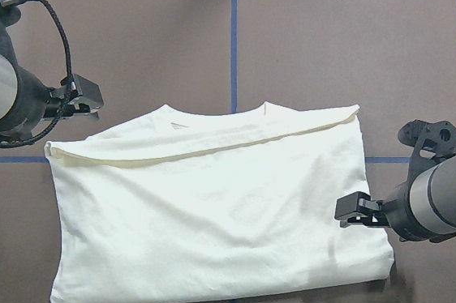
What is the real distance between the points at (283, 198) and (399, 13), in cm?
43.0
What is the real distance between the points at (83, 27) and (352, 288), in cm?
63.6
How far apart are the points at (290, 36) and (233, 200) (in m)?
0.330
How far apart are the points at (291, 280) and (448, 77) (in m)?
0.458
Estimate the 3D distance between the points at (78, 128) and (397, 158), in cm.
51.4
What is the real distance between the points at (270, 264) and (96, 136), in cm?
34.6
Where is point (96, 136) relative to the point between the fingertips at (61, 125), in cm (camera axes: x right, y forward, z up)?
0.1, 17.0, 1.3
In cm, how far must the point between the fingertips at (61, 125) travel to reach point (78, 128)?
19.2
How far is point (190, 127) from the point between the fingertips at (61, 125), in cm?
22.6
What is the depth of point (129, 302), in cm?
80.4
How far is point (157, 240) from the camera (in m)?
0.834
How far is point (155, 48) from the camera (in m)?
0.975
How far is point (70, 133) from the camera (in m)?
0.912
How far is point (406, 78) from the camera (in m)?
0.956
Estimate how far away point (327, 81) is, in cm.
94.8
